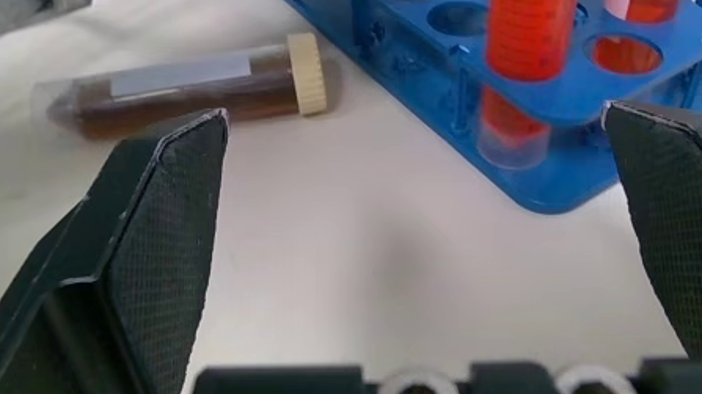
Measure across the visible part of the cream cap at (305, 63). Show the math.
Actual span ≈ 3.4 cm
Endpoints: (300, 35), (315, 113)
Span in the image = √((315 − 300)² + (113 − 35)²) = 79 px
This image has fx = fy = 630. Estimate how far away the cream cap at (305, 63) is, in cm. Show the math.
Depth = focal length × actual span ÷ span in the image = 630 × 3.4 ÷ 79 = 27.1 cm
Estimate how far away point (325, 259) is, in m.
0.21
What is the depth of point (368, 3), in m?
0.28
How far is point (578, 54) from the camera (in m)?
0.23
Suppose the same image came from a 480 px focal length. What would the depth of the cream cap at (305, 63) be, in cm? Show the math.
Depth = focal length × actual span ÷ span in the image = 480 × 3.4 ÷ 79 = 20.7 cm
